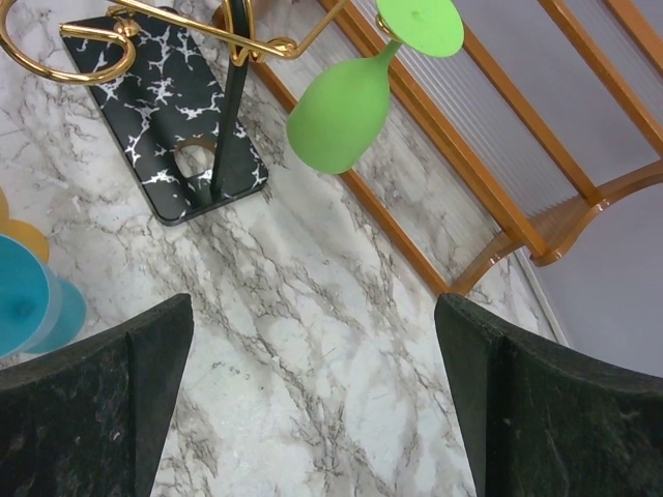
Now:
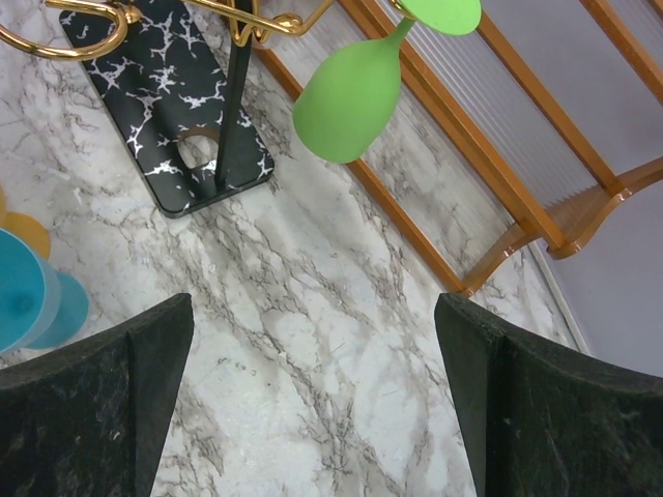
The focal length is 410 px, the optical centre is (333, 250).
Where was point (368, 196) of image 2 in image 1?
[359, 204]
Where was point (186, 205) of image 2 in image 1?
[183, 213]
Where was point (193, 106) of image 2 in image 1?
[189, 117]
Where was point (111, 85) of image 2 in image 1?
[110, 96]
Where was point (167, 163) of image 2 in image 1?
[164, 172]
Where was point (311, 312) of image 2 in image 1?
[303, 317]
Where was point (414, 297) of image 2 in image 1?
[404, 303]
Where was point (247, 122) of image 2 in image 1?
[241, 133]
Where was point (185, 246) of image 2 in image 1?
[181, 253]
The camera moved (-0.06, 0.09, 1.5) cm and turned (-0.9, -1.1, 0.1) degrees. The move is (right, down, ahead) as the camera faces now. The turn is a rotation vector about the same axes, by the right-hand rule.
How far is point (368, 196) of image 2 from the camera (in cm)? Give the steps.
Match in image 1: (359, 204)
Lens distortion: small
Corrected for the turn = (359, 204) rotated by (0.9, 1.1, -0.1) degrees = (367, 197)
Parallax in x = 367 − 368 = -1 px, too small to triangulate
Estimated depth ≈ 54.0 cm
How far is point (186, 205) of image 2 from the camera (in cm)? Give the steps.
Match in image 1: (183, 213)
Lens distortion: small
Corrected for the turn = (183, 213) rotated by (0.9, 1.1, -0.1) degrees = (192, 207)
Parallax in x = 192 − 186 = 6 px, too small to triangulate
Estimated depth ≈ 43.8 cm
